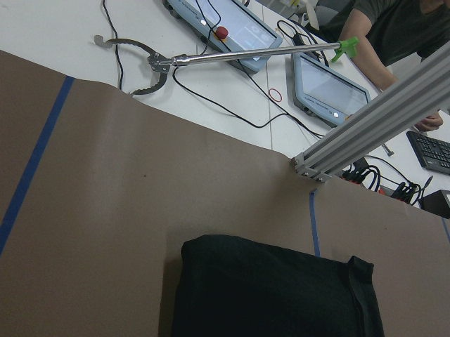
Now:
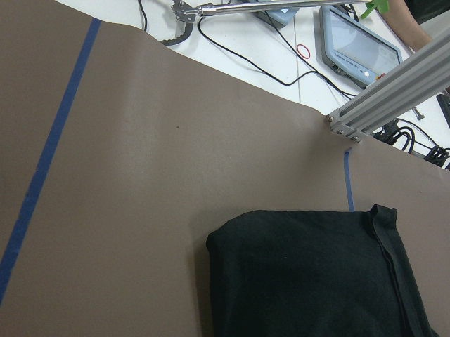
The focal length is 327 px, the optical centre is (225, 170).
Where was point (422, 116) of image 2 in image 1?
[392, 153]
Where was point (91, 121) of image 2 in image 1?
[59, 174]
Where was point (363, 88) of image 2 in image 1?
[334, 127]
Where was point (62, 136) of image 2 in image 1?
[30, 189]
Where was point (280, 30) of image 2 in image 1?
[252, 76]
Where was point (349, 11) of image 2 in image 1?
[319, 57]
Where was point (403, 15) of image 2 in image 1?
[371, 59]
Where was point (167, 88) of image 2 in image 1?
[136, 139]
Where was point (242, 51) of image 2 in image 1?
[216, 97]
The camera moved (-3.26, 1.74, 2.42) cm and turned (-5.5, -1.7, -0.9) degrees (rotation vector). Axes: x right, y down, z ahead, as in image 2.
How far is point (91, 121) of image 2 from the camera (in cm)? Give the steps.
In image 1: (59, 174)
Lens distortion: small
With the camera's turn undone = (59, 174) rotated by (5.5, 1.7, 0.9) degrees = (71, 140)
Parallax in x = 71 − 91 = -20 px
Pixels from centre = 71 − 225 = -154 px
Depth = (focal length × move right − pixels from centre × move ahead) / parallax = (327 × (-3.26) − (-154) × 2.42) / (-20) = (-1066.02 − (-372.68)) / (-20) = -693.34 / (-20) = 34.7 cm
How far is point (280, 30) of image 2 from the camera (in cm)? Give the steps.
In image 1: (252, 76)
Lens distortion: small
With the camera's turn undone = (252, 76) rotated by (5.5, 1.7, 0.9) degrees = (265, 41)
Parallax in x = 265 − 280 = -15 px
Pixels from centre = 265 − 225 = 40 px
Depth = (focal length × move right − pixels from centre × move ahead) / parallax = (327 × (-3.26) − 40 × 2.42) / (-15) = (-1066.02 − 96.8) / (-15) = -1162.82 / (-15) = 77.5 cm
